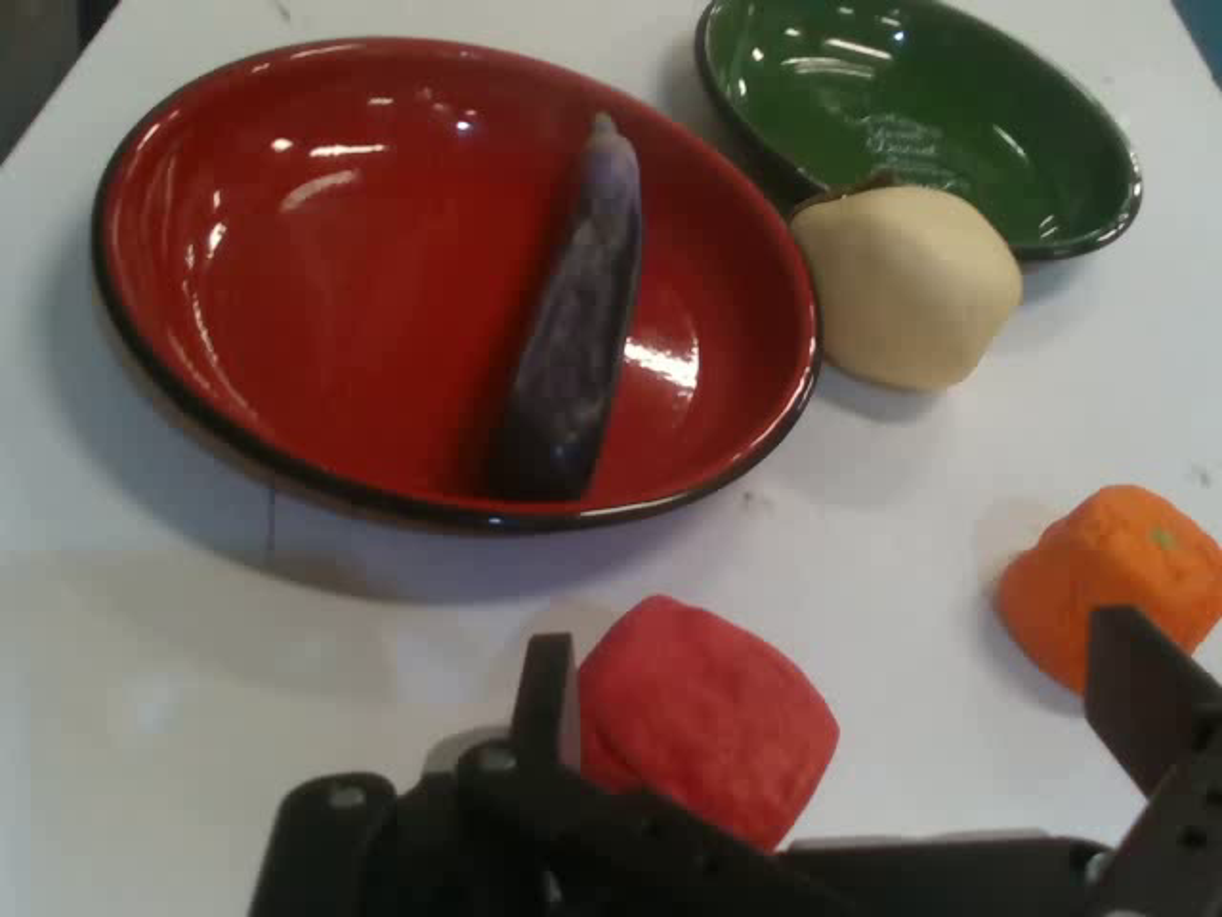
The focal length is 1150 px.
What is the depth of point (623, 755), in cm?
25.9
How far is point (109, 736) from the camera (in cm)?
29.0
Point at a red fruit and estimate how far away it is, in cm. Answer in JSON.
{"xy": [707, 717], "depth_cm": 26.4}
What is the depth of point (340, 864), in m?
0.109
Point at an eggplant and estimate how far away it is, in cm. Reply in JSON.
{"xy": [575, 325], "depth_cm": 37.7}
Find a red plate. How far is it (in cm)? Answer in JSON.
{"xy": [270, 251], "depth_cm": 41.1}
